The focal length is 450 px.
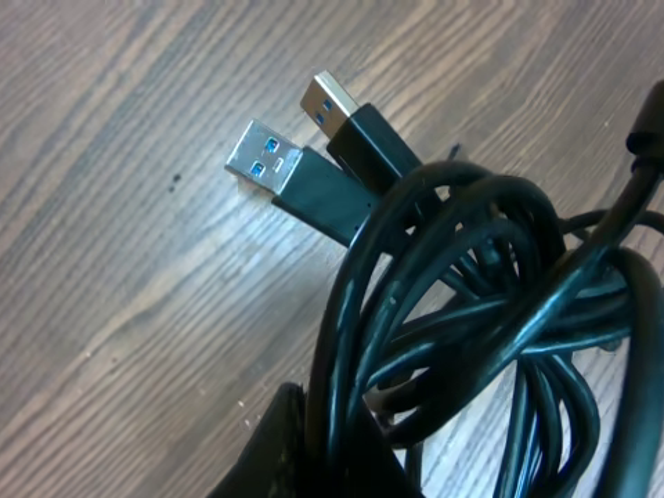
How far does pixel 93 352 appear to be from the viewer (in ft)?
0.795

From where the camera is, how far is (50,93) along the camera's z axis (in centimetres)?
25.8

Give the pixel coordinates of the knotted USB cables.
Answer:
[479,318]

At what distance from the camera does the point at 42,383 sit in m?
0.238

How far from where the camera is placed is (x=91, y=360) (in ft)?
0.793

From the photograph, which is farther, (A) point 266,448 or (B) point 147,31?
(B) point 147,31

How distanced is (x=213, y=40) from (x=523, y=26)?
0.199m

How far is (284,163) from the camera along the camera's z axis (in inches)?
3.71

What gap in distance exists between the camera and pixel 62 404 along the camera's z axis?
237 millimetres

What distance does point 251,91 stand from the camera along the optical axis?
270 millimetres

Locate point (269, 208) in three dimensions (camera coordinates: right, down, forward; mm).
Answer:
(-37, -24, 262)

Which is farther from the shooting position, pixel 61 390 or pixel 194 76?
pixel 194 76

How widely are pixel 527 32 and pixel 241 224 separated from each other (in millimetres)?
224

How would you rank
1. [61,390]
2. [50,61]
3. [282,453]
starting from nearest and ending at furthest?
[282,453]
[61,390]
[50,61]

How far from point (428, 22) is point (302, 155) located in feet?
0.787

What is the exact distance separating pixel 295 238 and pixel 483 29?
0.601ft

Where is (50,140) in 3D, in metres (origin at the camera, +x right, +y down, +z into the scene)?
(-0.161, -0.062, 0.254)

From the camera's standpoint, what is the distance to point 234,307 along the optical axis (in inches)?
9.94
